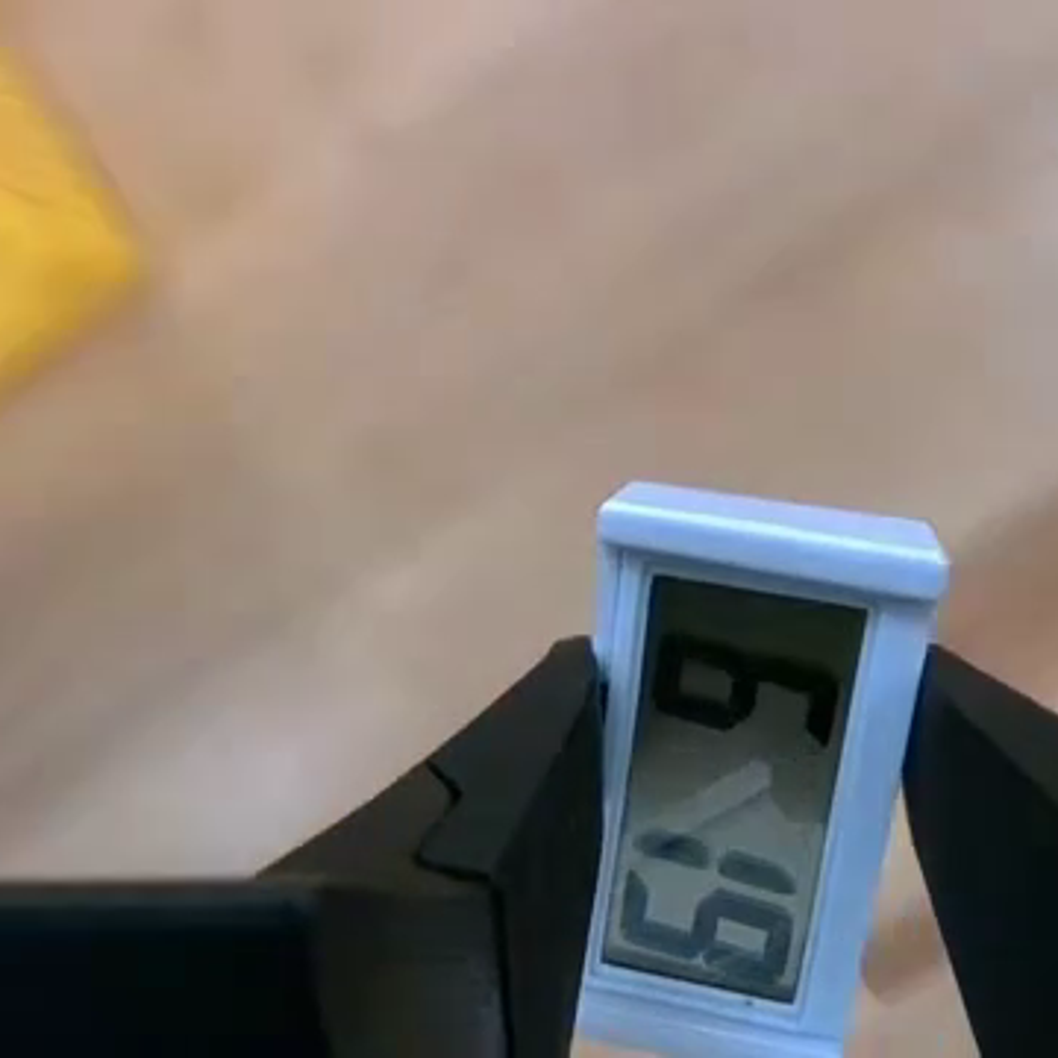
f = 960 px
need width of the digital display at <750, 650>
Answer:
21 mm.
